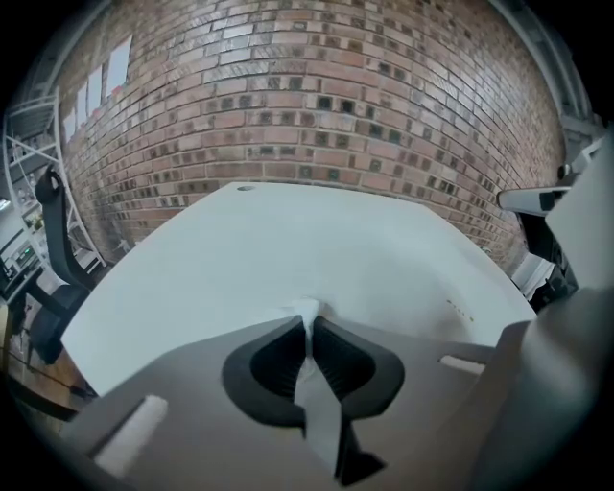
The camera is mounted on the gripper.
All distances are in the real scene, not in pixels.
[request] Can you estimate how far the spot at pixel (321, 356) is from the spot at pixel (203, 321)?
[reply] The Euclidean distance from the spot at pixel (203, 321) to the spot at pixel (321, 356) measures 101 millimeters.
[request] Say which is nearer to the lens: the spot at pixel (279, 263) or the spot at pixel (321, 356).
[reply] Between the spot at pixel (279, 263) and the spot at pixel (321, 356), the lens is nearest to the spot at pixel (321, 356).
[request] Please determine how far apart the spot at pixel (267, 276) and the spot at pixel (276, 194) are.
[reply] Taking depth into account, the spot at pixel (267, 276) and the spot at pixel (276, 194) are 299 millimeters apart.
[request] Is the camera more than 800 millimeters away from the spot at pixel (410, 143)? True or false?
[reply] false
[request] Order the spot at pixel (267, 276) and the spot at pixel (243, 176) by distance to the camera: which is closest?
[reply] Between the spot at pixel (267, 276) and the spot at pixel (243, 176), the lens is nearest to the spot at pixel (267, 276).
